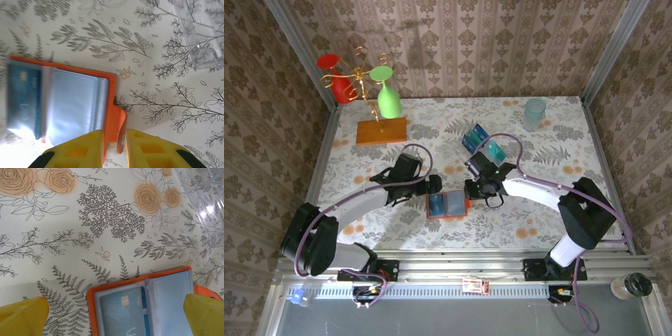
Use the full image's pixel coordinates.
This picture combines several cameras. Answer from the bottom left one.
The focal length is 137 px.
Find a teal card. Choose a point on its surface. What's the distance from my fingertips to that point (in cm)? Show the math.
Where the fingertips would meet: pixel (116, 301), depth ~ 9.4 cm
Teal card: pixel (120, 310), depth ~ 14.8 cm
Ahead = object depth - fingertip depth = 14.8 - 9.4 = 5.4 cm
Right of the fingertips ~ 0.7 cm
Down from the fingertips ~ 2.9 cm
Straight-line distance = sqrt(ahead**2 + right**2 + down**2) = sqrt(5.4**2 + 0.7**2 + 2.9**2) = 6.2 cm
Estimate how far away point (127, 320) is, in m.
0.15
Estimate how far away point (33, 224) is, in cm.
12.9
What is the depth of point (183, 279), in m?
0.18
